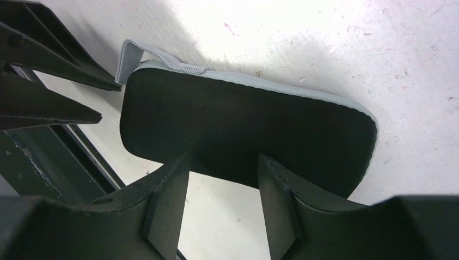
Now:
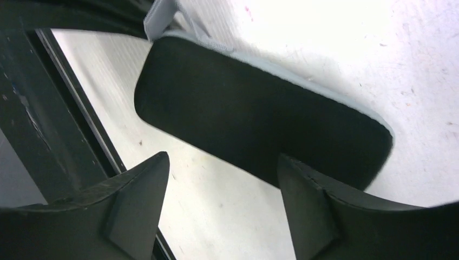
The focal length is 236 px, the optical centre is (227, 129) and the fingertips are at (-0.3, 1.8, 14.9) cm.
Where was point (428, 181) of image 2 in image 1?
[442, 158]
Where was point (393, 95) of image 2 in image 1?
[388, 81]
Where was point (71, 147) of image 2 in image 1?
[81, 189]
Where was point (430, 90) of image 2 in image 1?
[424, 68]
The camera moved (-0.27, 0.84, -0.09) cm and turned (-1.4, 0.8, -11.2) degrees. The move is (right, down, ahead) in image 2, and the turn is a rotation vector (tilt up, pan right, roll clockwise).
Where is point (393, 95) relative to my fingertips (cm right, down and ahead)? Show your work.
In image 1: (388, 81)
Lens distortion: small
Corrected for the turn = (388, 81) rotated by (1.4, -0.8, 11.2) degrees = (391, 107)
Parallax in y = 107 - 95 = 12 px
Pixels from centre = 107 - 129 = -22 px
Depth = (focal length · move down - pixels from centre · move ahead) / parallax = (236 · 0.84 - (-22) · (-0.09)) / 12 = (198.24 - 1.98) / 12 = 196.26 / 12 = 16.4 cm
Right of the camera = (x - centre x) · depth / focal length = (393 - 227) · 16.4 / 236 = 11.5 cm
Down from the camera = (y - centre y) · depth / focal length = (95 - 129) · 16.4 / 236 = -2.4 cm
Offset = (right, down, depth) - fingertips = (11.5, -2.4, 16.4) - (-0.3, 1.8, 14.9) = (11.8, -4.2, 1.5) cm
Would the fingertips close on that exact spot? no
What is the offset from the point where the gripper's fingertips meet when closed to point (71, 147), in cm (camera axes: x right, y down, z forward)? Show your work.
In image 1: (81, 189)
Lens distortion: small
Corrected for the turn = (81, 189) rotated by (1.4, -0.8, 11.2) degrees = (69, 154)
Parallax in y = 154 - 147 = 7 px, too small to triangulate
Estimated depth ≈ 28.6 cm
Right of the camera ≈ -19.2 cm
Down from the camera ≈ 2.1 cm
Offset = (right, down, depth) - fingertips = (-19.2, 2.1, 28.6) - (-0.3, 1.8, 14.9) = (-18.9, 0.3, 13.7) cm
Would the fingertips close on that exact spot? no
